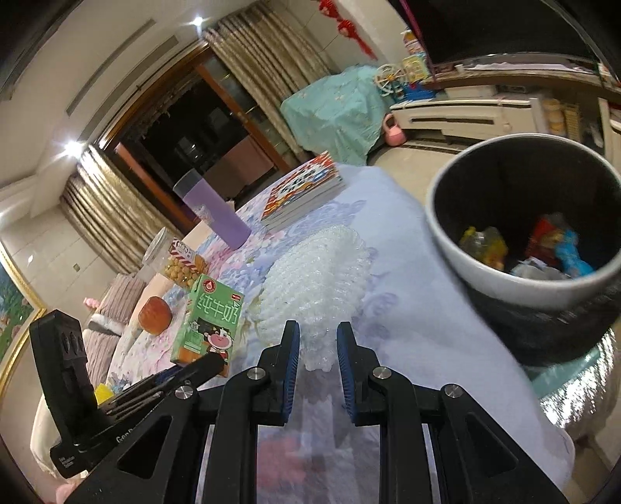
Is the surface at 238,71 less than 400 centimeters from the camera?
Yes

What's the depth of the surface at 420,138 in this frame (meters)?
1.451 meters

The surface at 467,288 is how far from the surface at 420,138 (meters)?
1.757 meters

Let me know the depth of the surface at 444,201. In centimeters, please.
18.5 centimeters

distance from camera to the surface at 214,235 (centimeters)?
73.5 centimeters

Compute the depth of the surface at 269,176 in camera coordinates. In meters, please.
3.448 meters

